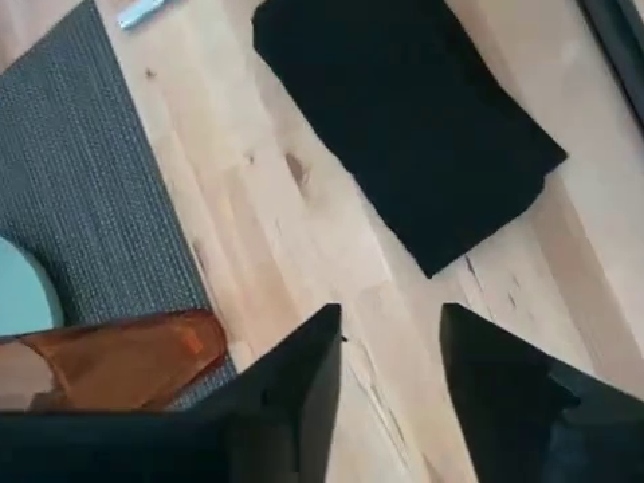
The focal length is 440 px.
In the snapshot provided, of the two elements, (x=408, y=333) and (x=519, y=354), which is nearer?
(x=519, y=354)

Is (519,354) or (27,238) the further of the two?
(27,238)

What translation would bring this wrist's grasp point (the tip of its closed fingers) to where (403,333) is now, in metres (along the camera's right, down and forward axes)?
(0.044, 0.050, 0.215)

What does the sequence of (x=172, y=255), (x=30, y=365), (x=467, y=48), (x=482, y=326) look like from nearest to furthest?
(x=482, y=326), (x=30, y=365), (x=467, y=48), (x=172, y=255)

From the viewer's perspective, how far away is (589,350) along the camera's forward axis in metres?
0.274

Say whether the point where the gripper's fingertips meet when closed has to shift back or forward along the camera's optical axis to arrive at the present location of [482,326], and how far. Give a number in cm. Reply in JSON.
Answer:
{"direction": "back", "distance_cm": 2.0}

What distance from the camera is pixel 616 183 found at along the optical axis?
26.4 centimetres

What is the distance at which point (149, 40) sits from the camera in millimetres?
402

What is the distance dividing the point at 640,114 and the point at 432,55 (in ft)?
0.452

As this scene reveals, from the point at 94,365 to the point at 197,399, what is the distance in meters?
0.154

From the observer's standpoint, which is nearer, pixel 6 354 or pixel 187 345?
pixel 6 354

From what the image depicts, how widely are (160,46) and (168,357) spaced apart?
27.3cm

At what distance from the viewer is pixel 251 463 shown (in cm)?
3.9

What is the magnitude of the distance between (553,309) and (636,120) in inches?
5.12

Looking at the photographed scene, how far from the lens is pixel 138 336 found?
0.309 meters

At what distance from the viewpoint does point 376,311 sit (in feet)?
1.085

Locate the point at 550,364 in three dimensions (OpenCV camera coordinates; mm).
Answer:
(38, 20, 69)

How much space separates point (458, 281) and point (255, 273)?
0.166 meters

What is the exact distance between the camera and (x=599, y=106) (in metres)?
0.265

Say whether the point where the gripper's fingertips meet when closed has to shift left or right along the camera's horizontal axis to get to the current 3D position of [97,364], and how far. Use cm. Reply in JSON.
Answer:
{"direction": "left", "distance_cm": 15.2}

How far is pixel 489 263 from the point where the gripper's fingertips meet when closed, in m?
0.214

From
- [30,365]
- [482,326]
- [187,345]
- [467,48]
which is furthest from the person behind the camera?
[187,345]

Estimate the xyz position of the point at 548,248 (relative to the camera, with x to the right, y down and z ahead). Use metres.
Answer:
(0.152, 0.005, 0.282)

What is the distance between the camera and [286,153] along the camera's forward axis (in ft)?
1.162

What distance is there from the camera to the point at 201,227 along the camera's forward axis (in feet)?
1.279

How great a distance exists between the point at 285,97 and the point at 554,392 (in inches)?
12.95

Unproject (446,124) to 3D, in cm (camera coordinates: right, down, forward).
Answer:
(8.8, -8.3, 30.2)
